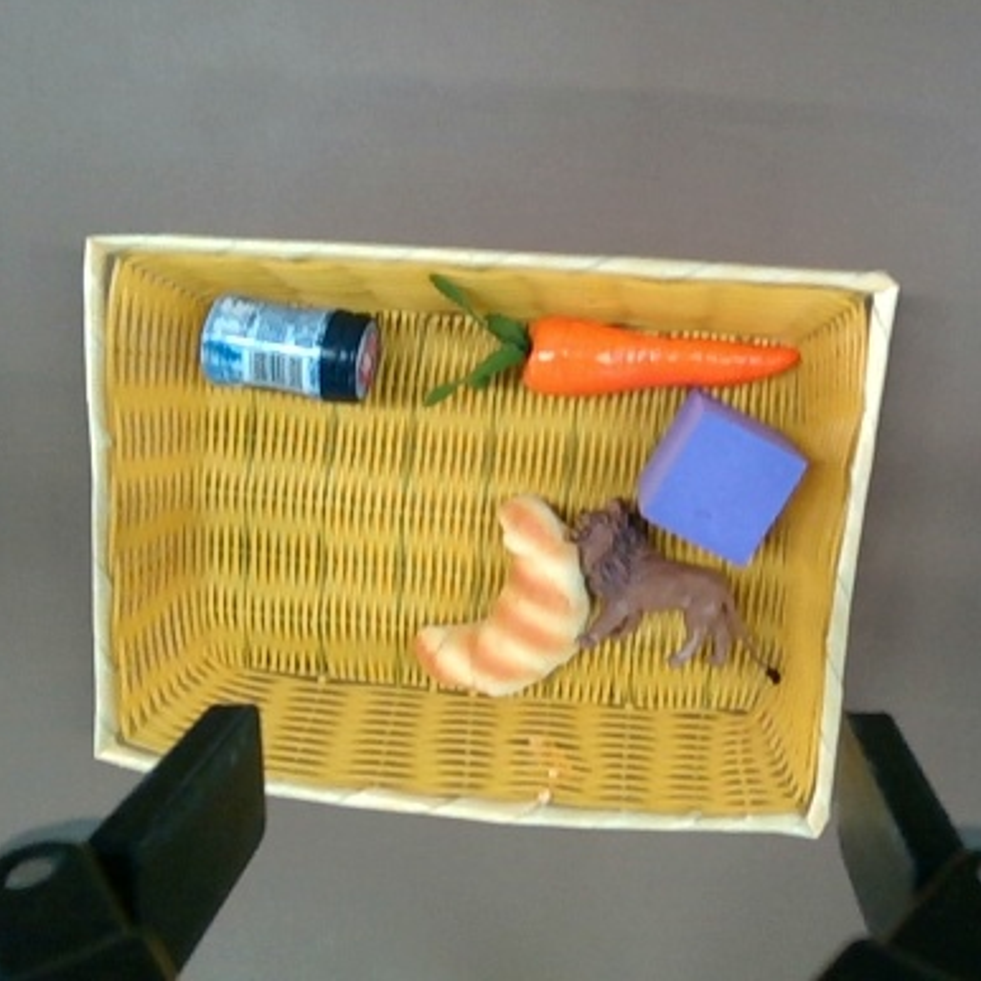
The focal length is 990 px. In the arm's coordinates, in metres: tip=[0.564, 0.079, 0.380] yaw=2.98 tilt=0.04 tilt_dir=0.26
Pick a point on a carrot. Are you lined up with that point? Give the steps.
Carrot: pixel (573, 357)
Where the gripper would land: (622, 395)
Offset right in the picture ~ -0.023 m
Offset up in the picture ~ 0.026 m
Picture right, in the arm's axes = (cos(yaw), sin(yaw)) = (cos(2.98), sin(2.98)) = (-0.987, 0.161)
Picture up, in the arm's axes = (-sin(yaw), cos(yaw)) = (-0.161, -0.987)
Move = offset right * picture right + offset up * picture up = -0.023 * (-0.987, 0.161) + 0.026 * (-0.161, -0.987) = (0.019, -0.029) m
Goal = tip + move = (0.564, 0.079) + (0.019, -0.029) = (0.583, 0.050) m
Length of the move = sqrt(0.019**2 + (-0.029)**2) = 0.035 m
Lined up (within 0.02 m)? 0.035 >= 0.02, so no
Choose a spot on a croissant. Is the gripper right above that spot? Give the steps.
Croissant: pixel (504, 651)
Where the gripper would land: (622, 395)
Offset right in the picture ~ -0.063 m
Offset up in the picture ~ -0.133 m
Picture right, in the arm's axes = (cos(yaw), sin(yaw)) = (cos(2.98), sin(2.98)) = (-0.987, 0.161)
Picture up, in the arm's axes = (-sin(yaw), cos(yaw)) = (-0.161, -0.987)
Move = offset right * picture right + offset up * picture up = -0.063 * (-0.987, 0.161) + (-0.133) * (-0.161, -0.987) = (0.084, 0.121) m
Goal = tip + move = (0.564, 0.079) + (0.084, 0.121) = (0.648, 0.200) m
Length of the move = sqrt(0.084**2 + 0.121**2) = 0.147 m
Lined up (within 0.02 m)? 0.147 >= 0.02, so no
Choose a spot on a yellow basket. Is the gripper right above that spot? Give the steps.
Yellow basket: pixel (283, 534)
Where the gripper would land: (622, 395)
Offset right in the picture ~ -0.192 m
Offset up in the picture ~ -0.078 m
Picture right, in the arm's axes = (cos(yaw), sin(yaw)) = (cos(2.98), sin(2.98)) = (-0.987, 0.161)
Picture up, in the arm's axes = (-sin(yaw), cos(yaw)) = (-0.161, -0.987)
Move = offset right * picture right + offset up * picture up = -0.192 * (-0.987, 0.161) + (-0.078) * (-0.161, -0.987) = (0.202, 0.046) m
Goal = tip + move = (0.564, 0.079) + (0.202, 0.046) = (0.766, 0.125) m
Length of the move = sqrt(0.202**2 + 0.046**2) = 0.207 m
Lined up (within 0.02 m)? 0.207 >= 0.02, so no
